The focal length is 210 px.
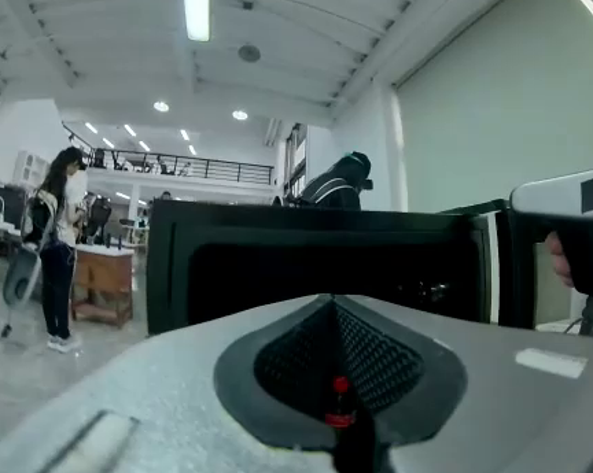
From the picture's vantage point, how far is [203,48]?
1598 millimetres

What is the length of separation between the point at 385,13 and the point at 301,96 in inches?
61.38

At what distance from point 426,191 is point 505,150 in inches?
27.02

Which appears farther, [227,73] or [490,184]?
[227,73]

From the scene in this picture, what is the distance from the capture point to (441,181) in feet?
4.19

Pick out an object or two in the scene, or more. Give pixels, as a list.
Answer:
- bottle [339, 399]

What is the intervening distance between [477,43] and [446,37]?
1.019ft

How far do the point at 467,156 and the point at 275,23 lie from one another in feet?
6.63

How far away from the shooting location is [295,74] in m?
2.00

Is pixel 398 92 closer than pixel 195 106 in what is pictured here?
Yes

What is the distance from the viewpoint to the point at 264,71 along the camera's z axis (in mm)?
1982

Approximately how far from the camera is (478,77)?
2.669 ft

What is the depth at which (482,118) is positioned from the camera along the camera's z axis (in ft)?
2.88

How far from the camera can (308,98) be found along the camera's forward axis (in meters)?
2.45

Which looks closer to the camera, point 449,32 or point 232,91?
point 449,32

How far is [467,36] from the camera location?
30.18 inches

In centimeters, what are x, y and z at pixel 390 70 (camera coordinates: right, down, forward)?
(88.8, -160.5, 147.1)

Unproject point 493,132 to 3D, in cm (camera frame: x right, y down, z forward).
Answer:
(121.9, -60.4, 82.9)
